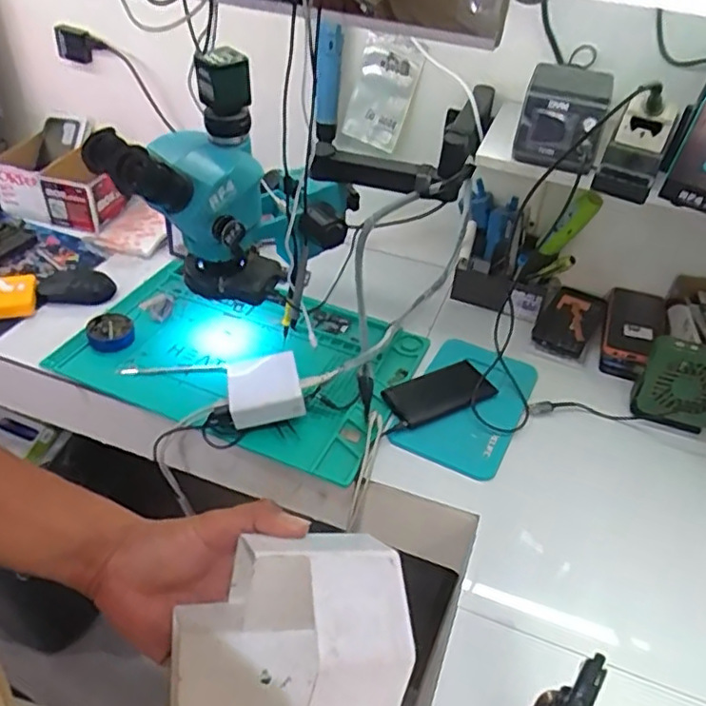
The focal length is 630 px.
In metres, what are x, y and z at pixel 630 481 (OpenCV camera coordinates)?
(0.349, 0.162, 0.791)

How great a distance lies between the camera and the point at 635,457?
795 mm

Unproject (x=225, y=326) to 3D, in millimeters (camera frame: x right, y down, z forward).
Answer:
(-181, -37, 887)

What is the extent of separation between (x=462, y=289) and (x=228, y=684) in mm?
717

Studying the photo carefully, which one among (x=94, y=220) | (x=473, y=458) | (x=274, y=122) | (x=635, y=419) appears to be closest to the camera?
(x=274, y=122)

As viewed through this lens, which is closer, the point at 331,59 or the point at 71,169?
the point at 331,59

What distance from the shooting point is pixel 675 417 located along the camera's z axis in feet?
2.591

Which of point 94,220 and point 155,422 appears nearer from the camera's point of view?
point 155,422

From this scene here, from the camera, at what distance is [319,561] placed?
35.0 centimetres

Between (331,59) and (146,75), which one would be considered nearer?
(331,59)

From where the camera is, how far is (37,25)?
974 millimetres

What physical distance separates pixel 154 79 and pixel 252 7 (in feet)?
1.513

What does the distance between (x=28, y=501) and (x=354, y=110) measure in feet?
2.210

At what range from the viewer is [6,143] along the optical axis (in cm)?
105.6

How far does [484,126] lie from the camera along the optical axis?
0.737 m

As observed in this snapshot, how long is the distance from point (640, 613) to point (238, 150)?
0.741 metres

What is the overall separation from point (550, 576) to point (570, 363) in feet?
0.988

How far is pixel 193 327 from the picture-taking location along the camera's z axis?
35.12 inches

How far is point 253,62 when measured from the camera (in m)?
0.611

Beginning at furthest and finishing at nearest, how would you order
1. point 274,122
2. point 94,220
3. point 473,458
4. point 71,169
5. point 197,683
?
point 71,169 > point 94,220 > point 473,458 > point 274,122 > point 197,683

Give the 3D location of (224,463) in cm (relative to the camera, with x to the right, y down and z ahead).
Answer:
(-16.6, 14.3, 81.0)

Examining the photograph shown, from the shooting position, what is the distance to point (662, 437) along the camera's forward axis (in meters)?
0.799

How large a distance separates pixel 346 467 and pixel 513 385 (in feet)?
0.871
